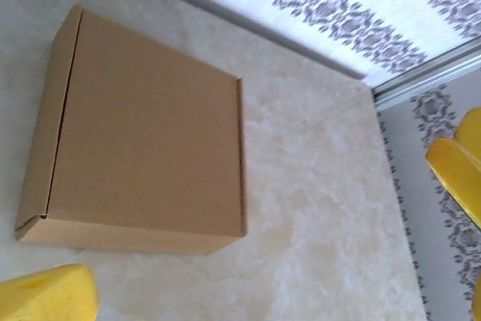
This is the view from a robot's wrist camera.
For a two-finger grasp, how wide is the brown cardboard box? Report lengths in mm. Tell me briefly. The span of the brown cardboard box from edge to edge is 155 millimeters.
Give the depth of the brown cardboard box relative to the camera. Report lengths in mm. Tell me briefly. From the viewpoint of this photo, the brown cardboard box is 258 millimeters away.
